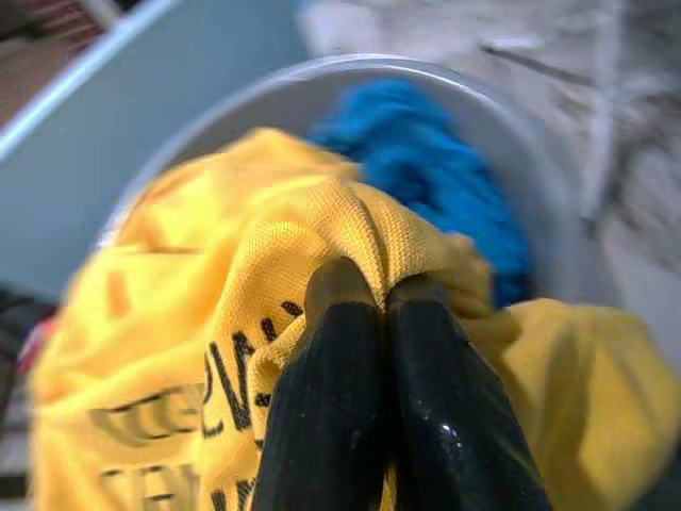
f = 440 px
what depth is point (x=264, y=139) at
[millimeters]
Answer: approx. 250 millimeters
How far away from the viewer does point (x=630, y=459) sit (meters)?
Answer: approx. 0.096 meters
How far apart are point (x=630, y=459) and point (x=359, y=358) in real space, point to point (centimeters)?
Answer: approx. 7.5 centimeters
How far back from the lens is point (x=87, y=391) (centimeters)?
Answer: approx. 17.1 centimeters
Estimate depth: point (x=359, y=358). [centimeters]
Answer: approx. 6.5 centimeters
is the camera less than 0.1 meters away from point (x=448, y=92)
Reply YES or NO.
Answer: NO
